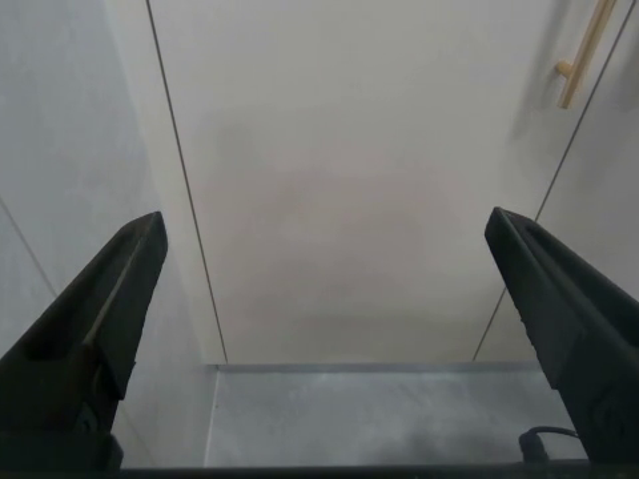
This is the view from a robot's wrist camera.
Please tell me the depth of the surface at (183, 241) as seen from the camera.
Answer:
19.8 inches
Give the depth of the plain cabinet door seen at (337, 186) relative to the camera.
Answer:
18.1 inches
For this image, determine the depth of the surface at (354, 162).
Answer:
17.4 inches
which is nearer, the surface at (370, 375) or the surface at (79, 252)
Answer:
the surface at (79, 252)
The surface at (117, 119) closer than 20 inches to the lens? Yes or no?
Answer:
yes
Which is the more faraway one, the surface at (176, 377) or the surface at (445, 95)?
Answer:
the surface at (176, 377)
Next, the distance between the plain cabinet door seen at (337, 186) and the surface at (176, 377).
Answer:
12.1 inches
